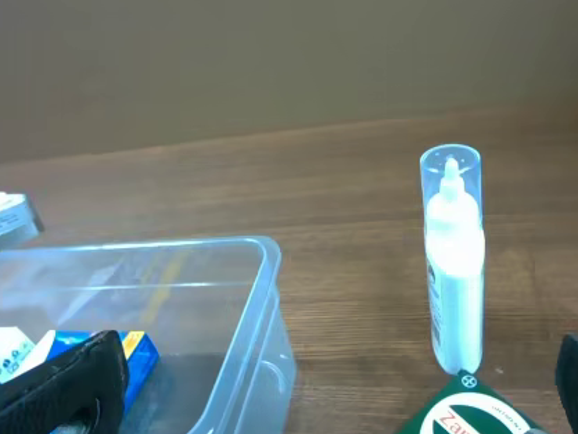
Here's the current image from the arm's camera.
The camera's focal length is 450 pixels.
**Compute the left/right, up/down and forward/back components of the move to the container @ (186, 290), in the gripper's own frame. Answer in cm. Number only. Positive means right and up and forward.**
[-11.1, -11.2, 16.9]

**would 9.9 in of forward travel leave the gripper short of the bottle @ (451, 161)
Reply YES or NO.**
NO

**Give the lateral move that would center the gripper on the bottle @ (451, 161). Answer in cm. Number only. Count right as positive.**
4.5

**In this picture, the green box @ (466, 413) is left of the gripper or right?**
right

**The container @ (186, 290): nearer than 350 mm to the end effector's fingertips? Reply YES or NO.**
YES

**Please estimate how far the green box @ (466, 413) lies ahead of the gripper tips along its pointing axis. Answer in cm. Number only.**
8.5

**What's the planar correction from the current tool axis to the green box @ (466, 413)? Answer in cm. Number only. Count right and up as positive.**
[5.6, -12.3]

